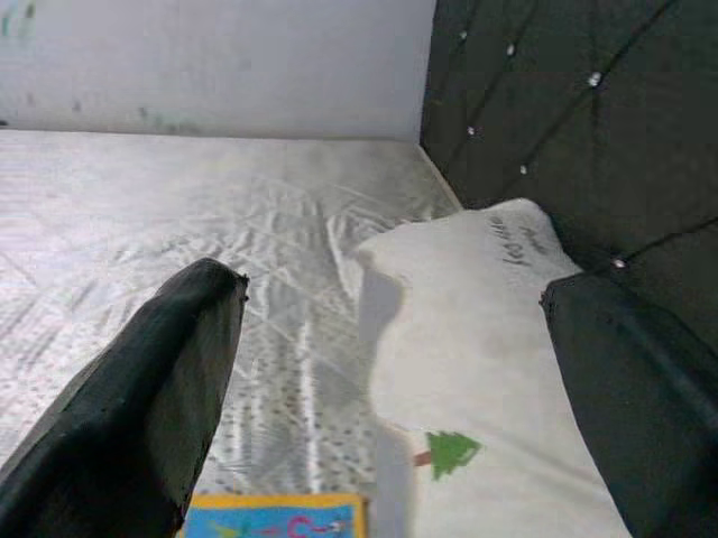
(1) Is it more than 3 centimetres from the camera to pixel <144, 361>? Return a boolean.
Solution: True
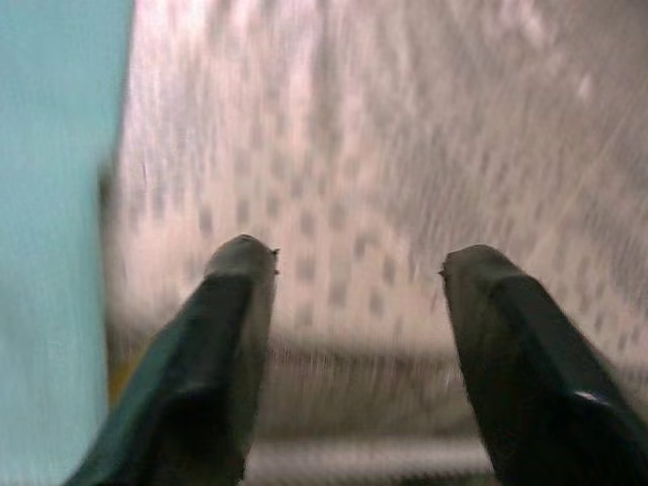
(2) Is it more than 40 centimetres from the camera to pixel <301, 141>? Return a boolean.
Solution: False
